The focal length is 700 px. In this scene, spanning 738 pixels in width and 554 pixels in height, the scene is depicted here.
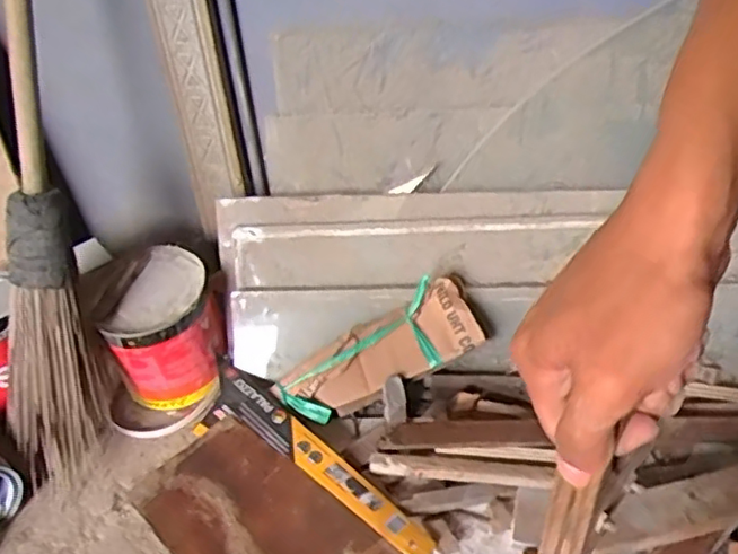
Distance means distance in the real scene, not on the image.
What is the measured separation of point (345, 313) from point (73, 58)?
44.7 cm

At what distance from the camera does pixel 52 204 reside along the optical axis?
751 millimetres

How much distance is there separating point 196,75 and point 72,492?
1.738ft

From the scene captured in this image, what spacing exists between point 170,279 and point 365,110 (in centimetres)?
33.0

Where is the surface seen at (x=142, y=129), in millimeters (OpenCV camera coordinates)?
(-323, -211, 991)

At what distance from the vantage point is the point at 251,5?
826mm

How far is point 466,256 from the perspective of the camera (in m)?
0.892

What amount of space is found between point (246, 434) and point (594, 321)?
0.440 m

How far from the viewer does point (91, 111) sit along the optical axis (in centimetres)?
87.7

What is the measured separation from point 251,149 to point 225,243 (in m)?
0.130

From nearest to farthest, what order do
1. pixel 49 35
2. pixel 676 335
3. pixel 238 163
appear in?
1. pixel 676 335
2. pixel 49 35
3. pixel 238 163

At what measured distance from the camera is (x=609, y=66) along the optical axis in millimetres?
801

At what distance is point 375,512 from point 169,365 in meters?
0.311

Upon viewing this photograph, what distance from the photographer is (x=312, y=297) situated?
2.986ft

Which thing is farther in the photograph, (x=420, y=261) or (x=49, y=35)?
(x=420, y=261)

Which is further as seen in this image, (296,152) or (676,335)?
(296,152)

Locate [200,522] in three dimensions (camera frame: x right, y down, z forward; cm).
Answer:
(-13.6, 19.8, 57.6)

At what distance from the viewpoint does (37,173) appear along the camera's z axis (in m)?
0.752

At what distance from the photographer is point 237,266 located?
0.926 m

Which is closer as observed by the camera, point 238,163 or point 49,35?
point 49,35

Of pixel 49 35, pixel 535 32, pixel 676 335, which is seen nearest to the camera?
pixel 676 335

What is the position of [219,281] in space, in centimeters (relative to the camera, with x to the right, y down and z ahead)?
(-20.8, 0.6, 97.9)

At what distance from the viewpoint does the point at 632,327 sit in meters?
0.256
